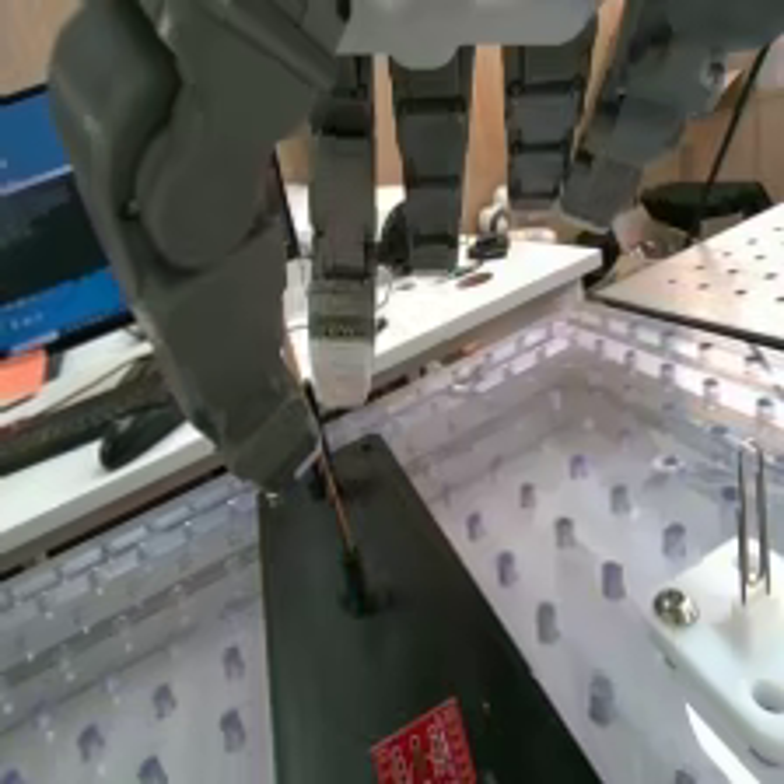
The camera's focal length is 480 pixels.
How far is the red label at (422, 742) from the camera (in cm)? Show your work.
True size ≈ 1.9 cm
Edge pixels: (376, 742), (467, 742)
Size in pixels = 467 − 376 = 91 px
Depth = focal length × true size / size in pixels = 480 × 1.9 / 91 = 10.0 cm
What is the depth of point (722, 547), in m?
0.138
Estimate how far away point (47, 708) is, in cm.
18.4
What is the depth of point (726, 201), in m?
1.925
